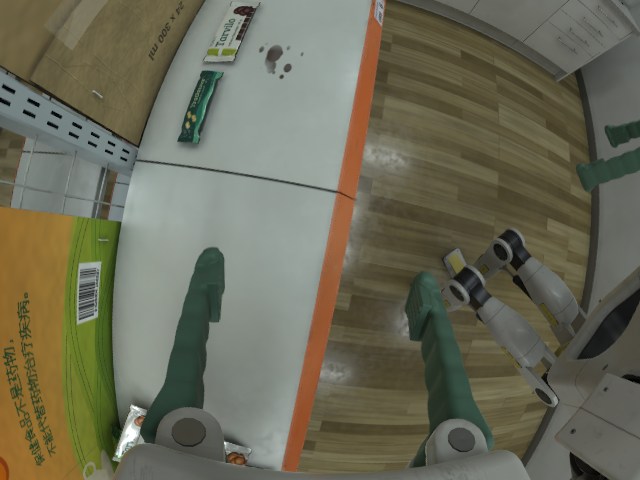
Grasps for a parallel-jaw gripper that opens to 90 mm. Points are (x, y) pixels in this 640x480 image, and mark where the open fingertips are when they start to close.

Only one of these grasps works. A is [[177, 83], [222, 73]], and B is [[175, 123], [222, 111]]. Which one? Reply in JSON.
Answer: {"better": "B", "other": "slips"}

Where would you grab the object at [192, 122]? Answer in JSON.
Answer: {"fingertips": [[185, 104], [219, 106]]}

